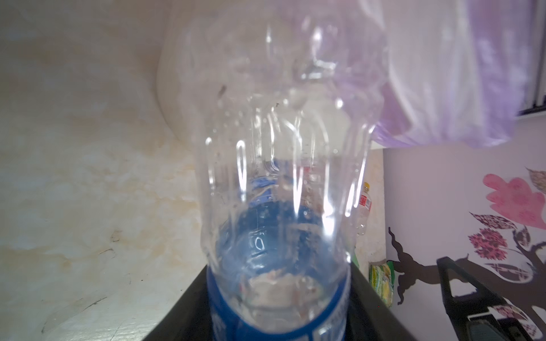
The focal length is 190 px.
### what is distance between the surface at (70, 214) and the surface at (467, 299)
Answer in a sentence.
Taking depth into account, the surface at (70, 214) and the surface at (467, 299) are 490 mm apart.

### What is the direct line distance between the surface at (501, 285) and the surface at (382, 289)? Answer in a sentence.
The vector from the surface at (501, 285) to the surface at (382, 289) has a length of 319 mm.

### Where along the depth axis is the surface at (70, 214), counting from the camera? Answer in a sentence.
The surface at (70, 214) has a depth from the camera of 199 mm.

